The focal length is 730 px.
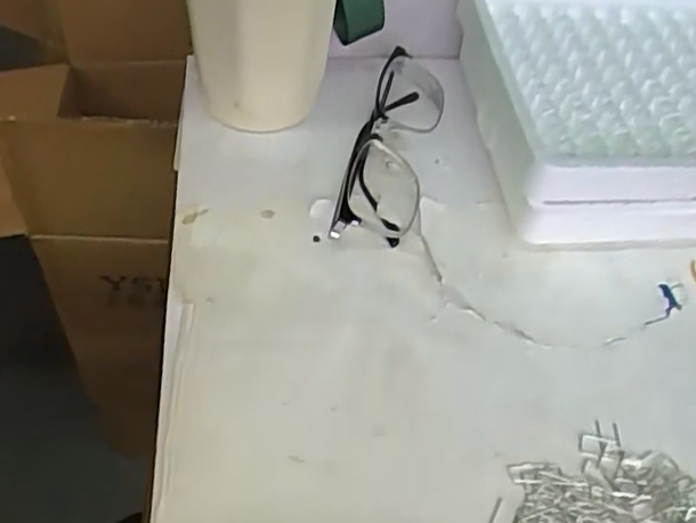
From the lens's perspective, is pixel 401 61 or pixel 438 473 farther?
pixel 401 61

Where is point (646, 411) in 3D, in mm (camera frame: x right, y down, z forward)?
(130, 65, 316)

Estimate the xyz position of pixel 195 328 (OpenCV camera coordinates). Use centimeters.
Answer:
(-6.7, 3.0, 32.1)

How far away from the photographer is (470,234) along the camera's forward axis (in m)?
0.377

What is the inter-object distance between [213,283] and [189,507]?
0.343 feet

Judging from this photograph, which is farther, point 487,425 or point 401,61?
point 401,61

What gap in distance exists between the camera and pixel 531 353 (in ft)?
1.082

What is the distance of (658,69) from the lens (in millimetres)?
406

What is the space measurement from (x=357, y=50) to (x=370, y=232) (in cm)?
14.0

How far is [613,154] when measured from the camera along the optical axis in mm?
355

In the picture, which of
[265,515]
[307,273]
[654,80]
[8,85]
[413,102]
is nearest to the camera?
[265,515]

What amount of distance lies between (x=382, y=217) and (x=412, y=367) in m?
0.082

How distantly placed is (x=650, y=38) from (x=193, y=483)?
351mm

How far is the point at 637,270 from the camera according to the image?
369 mm

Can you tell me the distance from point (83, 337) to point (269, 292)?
23.10 inches

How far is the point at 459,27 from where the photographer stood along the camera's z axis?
0.451 m

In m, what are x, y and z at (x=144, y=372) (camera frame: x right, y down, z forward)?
(-0.252, 0.138, 0.899)

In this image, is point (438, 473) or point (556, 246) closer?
point (438, 473)

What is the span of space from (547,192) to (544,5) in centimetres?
14.4

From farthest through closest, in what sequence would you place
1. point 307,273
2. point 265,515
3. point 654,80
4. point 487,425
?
point 654,80
point 307,273
point 487,425
point 265,515

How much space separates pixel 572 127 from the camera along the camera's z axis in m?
0.362

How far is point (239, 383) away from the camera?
0.309m

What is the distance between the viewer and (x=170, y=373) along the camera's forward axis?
306mm
